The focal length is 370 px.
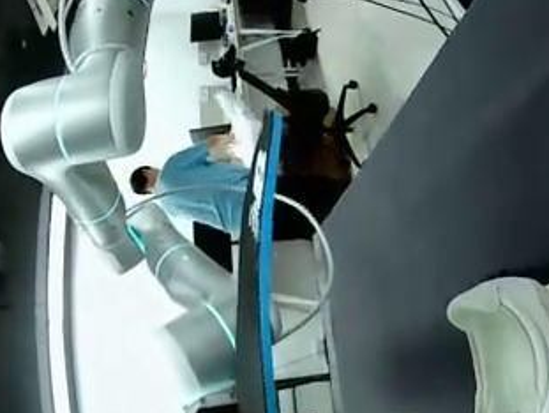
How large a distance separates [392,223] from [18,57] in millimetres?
4512

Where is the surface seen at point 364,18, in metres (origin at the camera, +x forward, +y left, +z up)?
(2.304, -0.614, 1.328)

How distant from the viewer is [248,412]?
190mm

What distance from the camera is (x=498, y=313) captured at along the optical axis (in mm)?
241

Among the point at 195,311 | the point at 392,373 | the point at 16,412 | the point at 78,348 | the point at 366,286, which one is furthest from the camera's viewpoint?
the point at 78,348

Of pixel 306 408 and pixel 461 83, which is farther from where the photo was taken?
pixel 306 408

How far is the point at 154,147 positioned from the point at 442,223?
3525 mm

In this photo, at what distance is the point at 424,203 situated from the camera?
1.657 feet

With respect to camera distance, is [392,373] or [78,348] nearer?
[392,373]

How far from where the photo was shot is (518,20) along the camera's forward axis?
282mm

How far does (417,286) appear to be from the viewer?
52.7 centimetres

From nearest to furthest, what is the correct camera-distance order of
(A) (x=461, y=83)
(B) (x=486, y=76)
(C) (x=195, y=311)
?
(B) (x=486, y=76) → (A) (x=461, y=83) → (C) (x=195, y=311)

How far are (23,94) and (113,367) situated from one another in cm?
306.2

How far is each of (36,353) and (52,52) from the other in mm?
3201

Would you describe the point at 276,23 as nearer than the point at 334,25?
No

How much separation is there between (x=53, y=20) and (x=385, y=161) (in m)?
3.485

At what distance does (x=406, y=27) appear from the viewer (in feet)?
5.957

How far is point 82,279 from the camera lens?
3.045 meters

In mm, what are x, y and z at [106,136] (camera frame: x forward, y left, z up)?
(396, 189, 88)

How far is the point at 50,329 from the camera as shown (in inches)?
97.09

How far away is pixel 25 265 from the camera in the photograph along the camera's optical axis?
2.668 metres

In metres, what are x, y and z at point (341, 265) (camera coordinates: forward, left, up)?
(0.873, -0.161, -0.138)

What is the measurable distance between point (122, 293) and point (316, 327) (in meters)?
1.762
